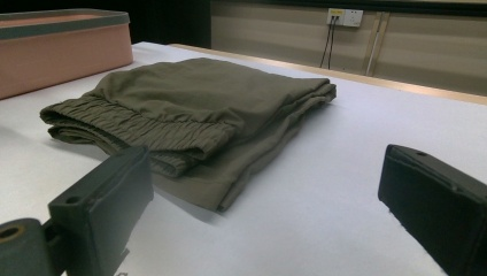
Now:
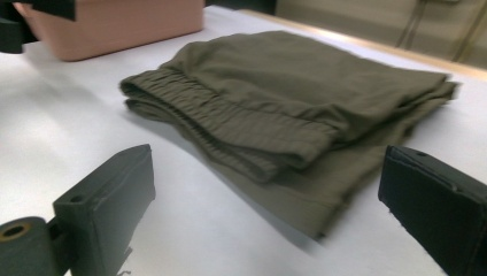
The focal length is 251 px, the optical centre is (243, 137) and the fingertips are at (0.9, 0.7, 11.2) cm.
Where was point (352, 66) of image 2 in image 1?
[259, 80]
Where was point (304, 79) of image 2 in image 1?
[215, 93]
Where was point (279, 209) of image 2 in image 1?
[188, 195]
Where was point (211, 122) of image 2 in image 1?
[130, 135]
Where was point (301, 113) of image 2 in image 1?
[206, 118]
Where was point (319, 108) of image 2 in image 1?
[219, 112]
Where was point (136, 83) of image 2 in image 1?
[56, 110]
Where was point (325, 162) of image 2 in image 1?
[228, 154]
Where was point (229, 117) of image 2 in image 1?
[147, 130]
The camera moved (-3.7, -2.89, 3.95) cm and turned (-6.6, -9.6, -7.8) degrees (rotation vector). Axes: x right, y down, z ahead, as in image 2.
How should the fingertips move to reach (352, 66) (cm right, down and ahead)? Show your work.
In image 1: (259, 80)
Lens distortion: small
Corrected for the turn = (259, 80) rotated by (6.6, 9.6, 7.8) degrees = (314, 52)
Parallax in x = 314 - 352 = -38 px
Pixels from centre = 314 - 243 = 71 px
Depth = (focal length * move right - pixels from centre * move ahead) / parallax = (251 * (-3.7) - 71 * 3.95) / (-38) = (-928.7 - 280.45) / (-38) = -1209.15 / (-38) = 31.8 cm
Right of the camera = (x - centre x) * depth / focal length = (352 - 243) * 31.8 / 251 = 13.8 cm
Down from the camera = (y - centre y) * depth / focal length = (66 - 137) * 31.8 / 251 = -9.0 cm
Offset = (right, down, depth) - fingertips = (13.8, -9.0, 31.8) - (0.9, 0.7, 11.2) = (12.9, -9.7, 20.6) cm
Between the fingers? no
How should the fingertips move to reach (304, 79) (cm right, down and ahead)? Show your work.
In image 1: (215, 93)
Lens distortion: small
Corrected for the turn = (215, 93) rotated by (6.6, 9.6, 7.8) degrees = (265, 62)
Parallax in x = 265 - 304 = -39 px
Pixels from centre = 265 - 243 = 22 px
Depth = (focal length * move right - pixels from centre * move ahead) / parallax = (251 * (-3.7) - 22 * 3.95) / (-39) = (-928.7 - 86.9) / (-39) = -1015.6 / (-39) = 26.0 cm
Right of the camera = (x - centre x) * depth / focal length = (304 - 243) * 26.0 / 251 = 6.3 cm
Down from the camera = (y - centre y) * depth / focal length = (79 - 137) * 26.0 / 251 = -6.0 cm
Offset = (right, down, depth) - fingertips = (6.3, -6.0, 26.0) - (0.9, 0.7, 11.2) = (5.4, -6.7, 14.8) cm
Between the fingers? no
